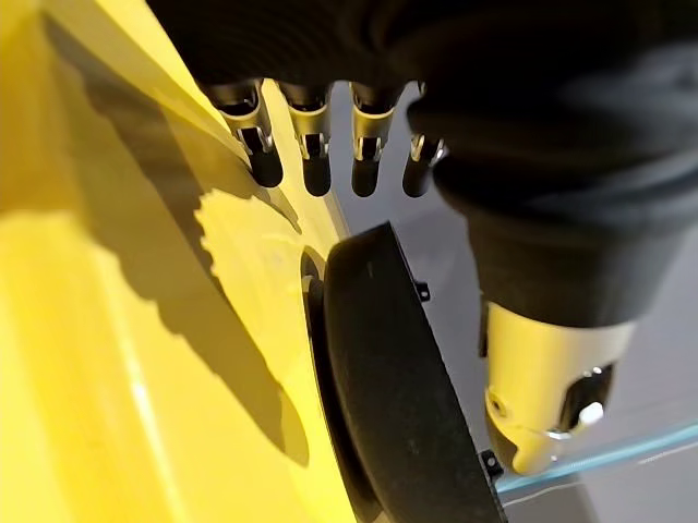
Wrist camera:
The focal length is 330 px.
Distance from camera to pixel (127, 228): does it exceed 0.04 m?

Yes

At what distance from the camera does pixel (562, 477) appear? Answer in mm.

Around 712 mm

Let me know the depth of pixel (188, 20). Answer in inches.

Around 2.4 in

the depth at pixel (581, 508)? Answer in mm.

Around 704 mm

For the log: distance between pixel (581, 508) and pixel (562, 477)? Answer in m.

Around 0.075 m

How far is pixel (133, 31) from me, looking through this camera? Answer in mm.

Around 93 mm

